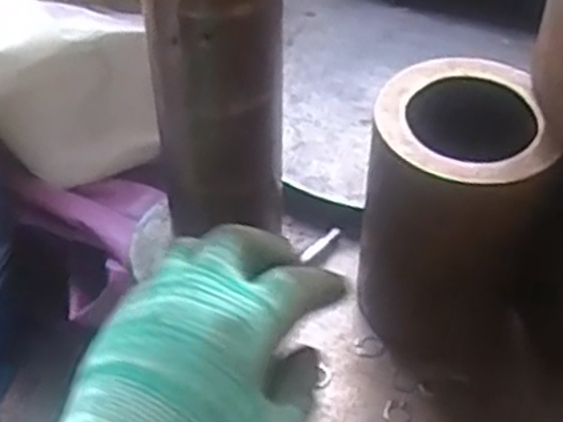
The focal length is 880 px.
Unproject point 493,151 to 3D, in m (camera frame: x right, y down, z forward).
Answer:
(0.095, -0.027, 0.395)

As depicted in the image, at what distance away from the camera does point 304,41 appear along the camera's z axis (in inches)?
24.96

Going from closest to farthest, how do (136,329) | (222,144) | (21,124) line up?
(136,329)
(222,144)
(21,124)

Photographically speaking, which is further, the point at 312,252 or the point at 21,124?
the point at 21,124

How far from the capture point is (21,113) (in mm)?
833

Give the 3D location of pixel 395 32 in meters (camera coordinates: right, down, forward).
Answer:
(0.084, -0.131, 0.649)

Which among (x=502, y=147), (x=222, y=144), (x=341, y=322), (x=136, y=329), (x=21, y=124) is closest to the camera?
(x=136, y=329)

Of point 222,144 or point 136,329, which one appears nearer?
point 136,329

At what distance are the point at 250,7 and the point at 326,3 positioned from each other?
295 millimetres

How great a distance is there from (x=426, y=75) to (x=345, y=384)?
0.165 m

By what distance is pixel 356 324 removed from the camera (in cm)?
49.2

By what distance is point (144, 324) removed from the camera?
0.352 meters

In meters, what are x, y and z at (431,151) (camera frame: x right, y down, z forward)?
(0.067, -0.027, 0.394)

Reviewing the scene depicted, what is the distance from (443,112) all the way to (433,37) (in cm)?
24.6

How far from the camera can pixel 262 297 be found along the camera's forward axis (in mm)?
357

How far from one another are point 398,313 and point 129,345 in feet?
0.573

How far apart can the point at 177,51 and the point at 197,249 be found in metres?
0.092

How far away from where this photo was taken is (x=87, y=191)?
92.6 centimetres

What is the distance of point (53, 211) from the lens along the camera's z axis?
0.913m

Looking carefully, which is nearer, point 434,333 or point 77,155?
point 434,333

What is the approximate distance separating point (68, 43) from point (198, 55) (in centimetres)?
45.7

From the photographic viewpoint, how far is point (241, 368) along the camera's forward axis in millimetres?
336

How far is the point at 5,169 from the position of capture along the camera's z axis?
2.836 feet
